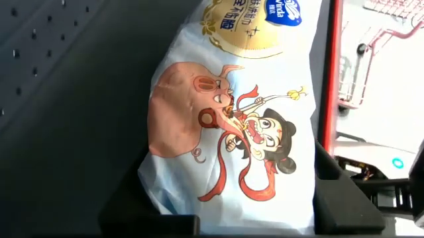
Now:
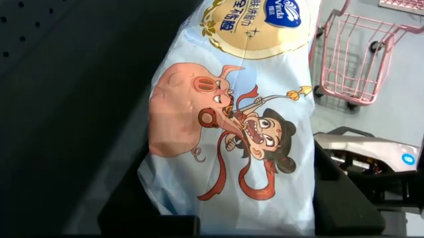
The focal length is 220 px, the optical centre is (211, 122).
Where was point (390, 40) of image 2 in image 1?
[376, 43]
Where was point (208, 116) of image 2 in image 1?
moved
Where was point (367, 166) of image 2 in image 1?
[359, 171]
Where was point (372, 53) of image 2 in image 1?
[359, 55]
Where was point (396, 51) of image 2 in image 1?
[382, 53]
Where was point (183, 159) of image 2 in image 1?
moved
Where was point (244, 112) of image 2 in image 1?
moved
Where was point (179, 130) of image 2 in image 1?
moved
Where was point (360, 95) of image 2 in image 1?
[350, 99]
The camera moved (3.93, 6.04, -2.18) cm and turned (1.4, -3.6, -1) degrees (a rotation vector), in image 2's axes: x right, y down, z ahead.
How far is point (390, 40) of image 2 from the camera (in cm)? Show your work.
Match in image 1: (376, 43)
Lens distortion: small
With the camera's turn undone = (376, 43) rotated by (-1.4, 3.6, 1) degrees = (399, 48)
Disparity in x = 399 - 390 = 9 px, too small to triangulate
Estimated depth: about 134.8 cm
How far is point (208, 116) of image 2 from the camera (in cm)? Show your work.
Match in image 1: it moved, so can't triangulate
Estimated depth: about 9.0 cm
